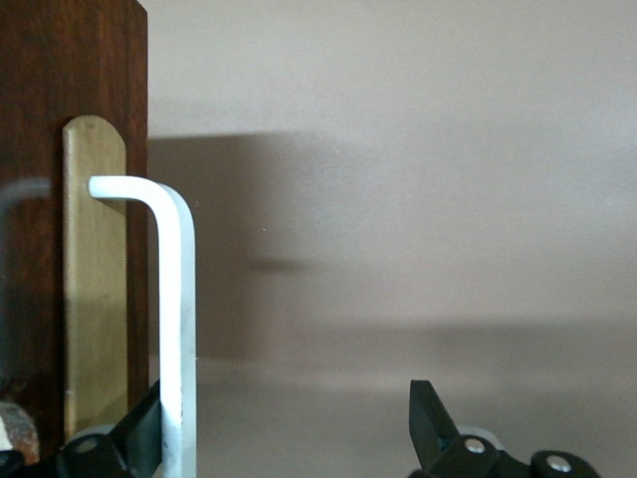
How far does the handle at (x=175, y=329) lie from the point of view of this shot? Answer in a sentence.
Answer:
It's about 0.13 m away.
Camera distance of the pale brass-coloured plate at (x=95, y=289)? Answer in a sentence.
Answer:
It's about 0.14 m away.
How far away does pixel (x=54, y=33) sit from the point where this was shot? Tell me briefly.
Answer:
About 0.13 m from the camera.
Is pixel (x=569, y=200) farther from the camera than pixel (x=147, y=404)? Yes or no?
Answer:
Yes.
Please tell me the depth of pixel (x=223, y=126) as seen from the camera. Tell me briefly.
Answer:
Estimated at 0.28 m.
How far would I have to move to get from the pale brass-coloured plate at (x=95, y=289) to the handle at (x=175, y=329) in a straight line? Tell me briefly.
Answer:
About 0.04 m apart.
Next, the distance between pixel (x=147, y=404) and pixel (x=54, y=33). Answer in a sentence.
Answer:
The distance is about 0.13 m.
